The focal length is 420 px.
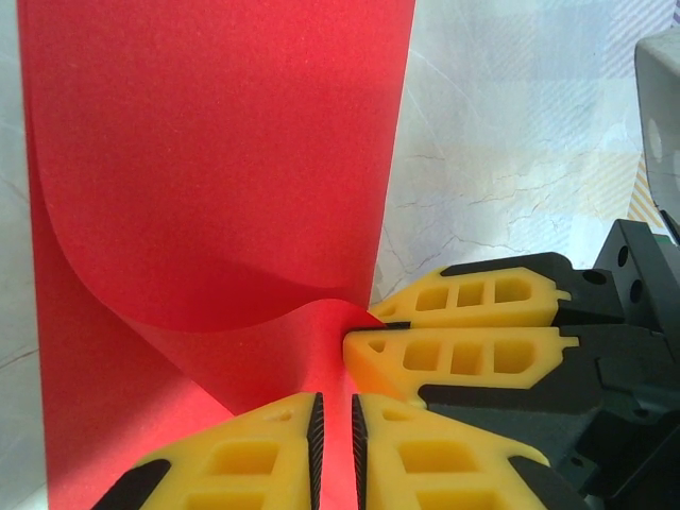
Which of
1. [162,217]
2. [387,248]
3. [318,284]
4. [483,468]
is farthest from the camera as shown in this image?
[387,248]

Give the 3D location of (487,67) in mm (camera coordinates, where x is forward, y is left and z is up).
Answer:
(168, -62, 77)

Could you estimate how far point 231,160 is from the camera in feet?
0.309

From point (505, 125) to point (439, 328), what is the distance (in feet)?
0.384

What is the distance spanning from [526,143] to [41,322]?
21.9 cm

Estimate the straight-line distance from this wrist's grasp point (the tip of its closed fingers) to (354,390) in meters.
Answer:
0.057

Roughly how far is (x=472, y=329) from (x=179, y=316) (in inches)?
3.00

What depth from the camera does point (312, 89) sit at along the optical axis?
0.349 ft

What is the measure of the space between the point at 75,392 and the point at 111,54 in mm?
64

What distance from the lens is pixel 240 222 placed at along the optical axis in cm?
10.0

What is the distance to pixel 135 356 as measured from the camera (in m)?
0.088

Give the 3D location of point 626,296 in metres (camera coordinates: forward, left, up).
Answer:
(0.116, -0.082, -0.011)

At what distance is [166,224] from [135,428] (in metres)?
0.046

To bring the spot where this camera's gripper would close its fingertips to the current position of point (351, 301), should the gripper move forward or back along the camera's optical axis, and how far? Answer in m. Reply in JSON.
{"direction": "forward", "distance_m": 0.044}

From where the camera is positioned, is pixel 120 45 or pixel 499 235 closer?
pixel 120 45

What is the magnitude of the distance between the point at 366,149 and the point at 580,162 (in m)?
0.236

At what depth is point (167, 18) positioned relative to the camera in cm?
7.8

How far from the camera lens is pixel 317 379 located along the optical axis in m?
0.132

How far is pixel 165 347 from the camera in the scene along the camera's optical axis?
0.093 m

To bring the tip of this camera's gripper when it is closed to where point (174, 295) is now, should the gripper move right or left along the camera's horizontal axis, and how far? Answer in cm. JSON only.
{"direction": "left", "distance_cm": 3.6}

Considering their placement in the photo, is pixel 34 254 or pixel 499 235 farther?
pixel 499 235

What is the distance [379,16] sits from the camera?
0.386ft

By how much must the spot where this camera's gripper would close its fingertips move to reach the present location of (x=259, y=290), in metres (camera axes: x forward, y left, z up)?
(0.016, 0.020, 0.026)

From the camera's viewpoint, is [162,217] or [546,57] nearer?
[162,217]

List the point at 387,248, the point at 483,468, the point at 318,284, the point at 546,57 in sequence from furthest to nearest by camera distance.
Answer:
1. the point at 546,57
2. the point at 387,248
3. the point at 318,284
4. the point at 483,468

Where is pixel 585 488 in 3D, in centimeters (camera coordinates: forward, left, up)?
(10.5, -6.4, -5.9)

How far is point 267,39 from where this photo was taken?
9.4 cm
